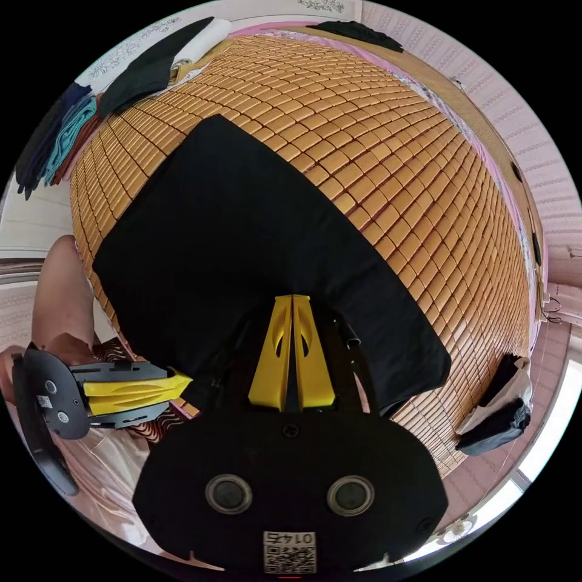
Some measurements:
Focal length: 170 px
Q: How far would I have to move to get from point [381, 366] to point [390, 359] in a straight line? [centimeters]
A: 1.6 cm
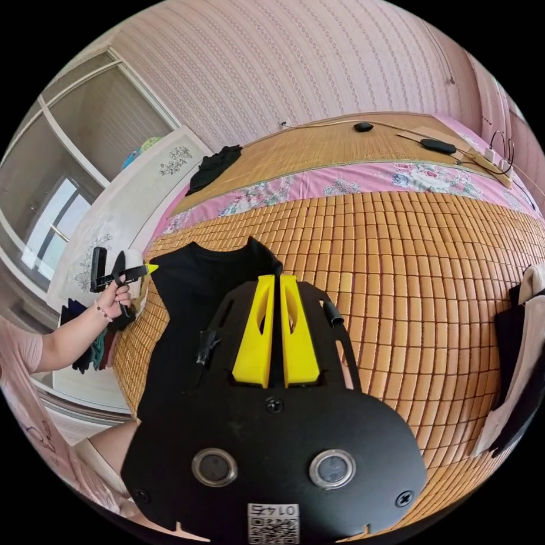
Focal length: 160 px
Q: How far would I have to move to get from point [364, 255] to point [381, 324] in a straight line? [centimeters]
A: 17.6 cm
